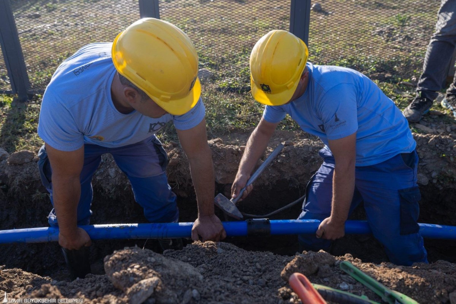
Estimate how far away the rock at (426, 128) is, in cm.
412.1
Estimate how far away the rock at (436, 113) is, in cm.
435.2
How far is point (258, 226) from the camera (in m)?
2.76
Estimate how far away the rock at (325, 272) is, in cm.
201.2
